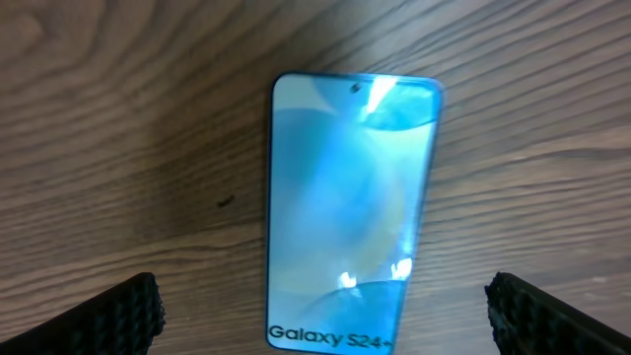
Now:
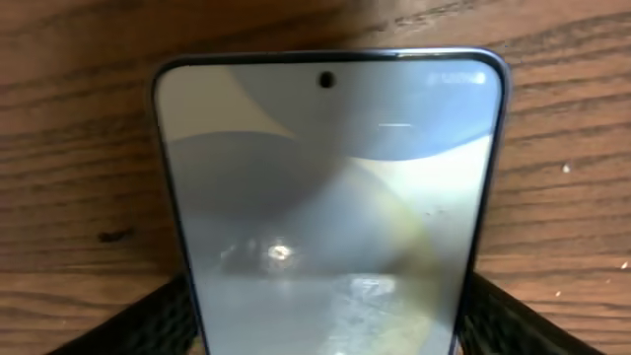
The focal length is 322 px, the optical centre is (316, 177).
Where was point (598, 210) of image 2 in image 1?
[483, 127]
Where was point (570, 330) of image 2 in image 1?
[503, 209]
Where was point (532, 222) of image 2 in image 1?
[447, 144]
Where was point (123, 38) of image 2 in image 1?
[216, 102]
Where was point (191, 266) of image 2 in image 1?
[266, 206]
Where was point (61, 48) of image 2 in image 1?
[191, 113]
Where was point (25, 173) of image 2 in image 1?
[180, 178]
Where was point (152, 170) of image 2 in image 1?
[238, 162]
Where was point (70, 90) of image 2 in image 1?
[196, 131]
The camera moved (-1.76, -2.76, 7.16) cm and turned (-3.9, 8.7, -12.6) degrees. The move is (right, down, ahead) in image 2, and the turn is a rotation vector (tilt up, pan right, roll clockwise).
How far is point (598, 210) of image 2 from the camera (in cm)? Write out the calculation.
Same point in image 1: (483, 127)
Lens distortion: small
Without the rotation = (483, 127) rotated by (3.9, -8.7, 12.6) degrees = (435, 139)
Shift in x = 435 - 598 = -163 px
Pixels from centre = 435 - 316 = 119 px
Depth = (focal length * move right - pixels from centre * move ahead) / shift = (322 * (-1.76) - 119 * 7.16) / (-163) = (-566.72 - 852.04) / (-163) = -1418.76 / (-163) = 8.7 cm
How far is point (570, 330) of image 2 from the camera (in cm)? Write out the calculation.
Same point in image 1: (503, 209)
Lens distortion: small
Without the rotation = (503, 209) rotated by (3.9, -8.7, 12.6) degrees = (434, 217)
Shift in x = 434 - 570 = -136 px
Pixels from centre = 434 - 316 = 118 px
Depth = (focal length * move right - pixels from centre * move ahead) / shift = (322 * (-1.76) - 118 * 7.16) / (-136) = (-566.72 - 844.88) / (-136) = -1411.6 / (-136) = 10.4 cm
